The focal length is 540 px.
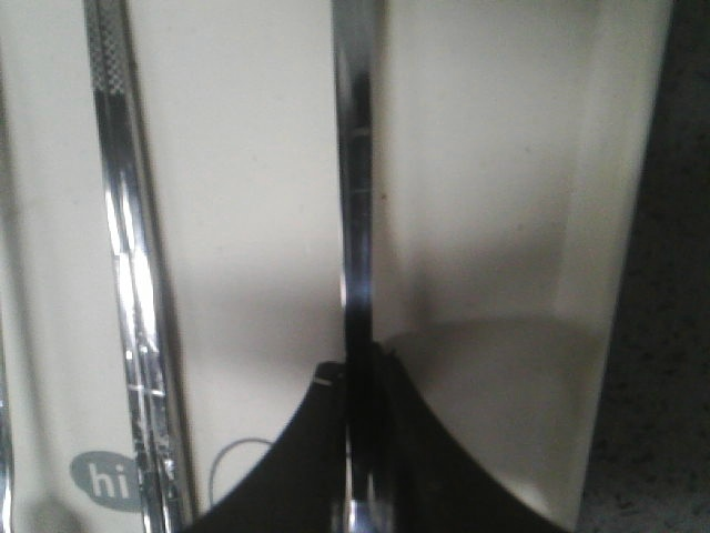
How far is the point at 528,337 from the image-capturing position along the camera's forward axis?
4.69 inches

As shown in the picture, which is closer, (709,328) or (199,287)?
(709,328)

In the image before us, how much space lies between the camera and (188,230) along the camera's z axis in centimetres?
13.1

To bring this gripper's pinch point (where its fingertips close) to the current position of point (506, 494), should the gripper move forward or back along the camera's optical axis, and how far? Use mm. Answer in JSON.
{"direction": "back", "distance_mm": 48}

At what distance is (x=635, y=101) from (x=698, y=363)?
5.5cm

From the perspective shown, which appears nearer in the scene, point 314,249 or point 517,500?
point 517,500

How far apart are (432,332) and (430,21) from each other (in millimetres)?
66

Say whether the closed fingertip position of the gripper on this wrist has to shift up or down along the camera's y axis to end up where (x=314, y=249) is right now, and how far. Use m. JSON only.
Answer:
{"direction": "up", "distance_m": 0.033}

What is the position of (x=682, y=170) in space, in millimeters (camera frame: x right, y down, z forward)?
(64, -16, 107)

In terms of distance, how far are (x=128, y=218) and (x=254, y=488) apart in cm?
8.5

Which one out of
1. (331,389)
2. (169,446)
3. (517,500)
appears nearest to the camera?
(517,500)

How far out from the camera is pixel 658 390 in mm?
117

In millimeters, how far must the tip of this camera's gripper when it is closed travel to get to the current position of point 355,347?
14

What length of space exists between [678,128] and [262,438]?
11.6cm

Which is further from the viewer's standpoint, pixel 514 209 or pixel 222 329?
pixel 222 329

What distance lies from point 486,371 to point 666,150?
5.8 centimetres

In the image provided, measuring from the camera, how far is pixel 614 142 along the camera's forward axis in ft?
0.35

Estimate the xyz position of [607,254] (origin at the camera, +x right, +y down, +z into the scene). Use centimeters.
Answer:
(5.2, 0.0, 11.3)

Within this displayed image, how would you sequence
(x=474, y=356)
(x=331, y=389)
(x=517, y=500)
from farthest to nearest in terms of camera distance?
(x=474, y=356)
(x=331, y=389)
(x=517, y=500)

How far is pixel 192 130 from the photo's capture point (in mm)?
126

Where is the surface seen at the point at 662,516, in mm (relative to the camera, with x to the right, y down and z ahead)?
(70, 59, 123)

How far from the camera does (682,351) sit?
0.375 feet

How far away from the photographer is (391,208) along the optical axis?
120 mm

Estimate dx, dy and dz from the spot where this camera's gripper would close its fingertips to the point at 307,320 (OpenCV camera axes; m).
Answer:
(-0.013, -0.016, 0.013)

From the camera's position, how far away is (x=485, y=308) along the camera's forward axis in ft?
0.39

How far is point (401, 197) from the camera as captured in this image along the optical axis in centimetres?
11.9
